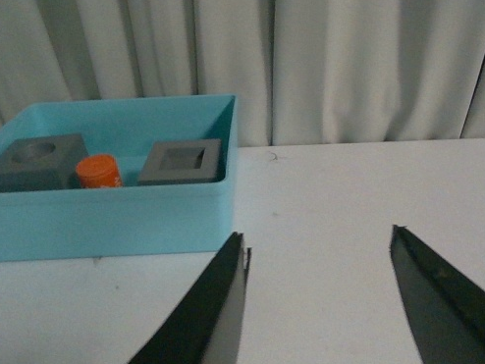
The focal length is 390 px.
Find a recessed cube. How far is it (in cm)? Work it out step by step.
Location: (174, 161)
Edges: (144, 163), (218, 160)
Apparent span = √((218 − 144)² + (163 − 160)²) = 74 px
Actual span ≈ 8.9 cm
Depth = focal length × actual span ÷ apparent span = 390 × 8.9 ÷ 74 = 46.9 cm
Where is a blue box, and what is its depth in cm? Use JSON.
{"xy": [128, 220], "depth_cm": 41.8}
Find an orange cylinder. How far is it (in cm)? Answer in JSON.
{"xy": [97, 171], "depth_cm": 45.8}
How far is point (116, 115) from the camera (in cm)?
59.5
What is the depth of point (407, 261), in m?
0.09
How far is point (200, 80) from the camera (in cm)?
58.9
